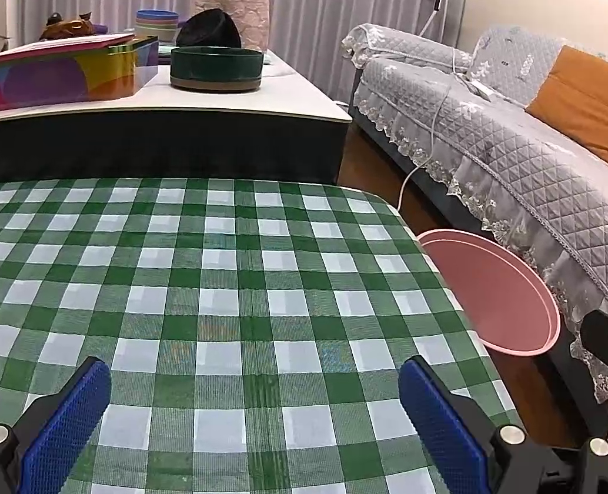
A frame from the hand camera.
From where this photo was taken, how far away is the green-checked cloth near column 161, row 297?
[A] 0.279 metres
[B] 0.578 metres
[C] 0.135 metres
A
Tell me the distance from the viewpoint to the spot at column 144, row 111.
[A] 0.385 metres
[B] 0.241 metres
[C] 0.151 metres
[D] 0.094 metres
A
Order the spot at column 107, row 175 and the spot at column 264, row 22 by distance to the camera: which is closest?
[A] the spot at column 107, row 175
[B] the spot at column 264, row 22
A
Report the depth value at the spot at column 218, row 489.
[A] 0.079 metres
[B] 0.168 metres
B
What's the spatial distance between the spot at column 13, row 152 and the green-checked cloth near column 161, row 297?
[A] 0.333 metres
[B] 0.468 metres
A
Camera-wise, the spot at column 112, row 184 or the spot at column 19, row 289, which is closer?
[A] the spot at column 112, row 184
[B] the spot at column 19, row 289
B
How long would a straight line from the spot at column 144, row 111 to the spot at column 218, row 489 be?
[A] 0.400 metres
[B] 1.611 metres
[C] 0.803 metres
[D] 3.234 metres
A
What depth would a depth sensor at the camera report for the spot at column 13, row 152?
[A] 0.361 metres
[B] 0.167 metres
A
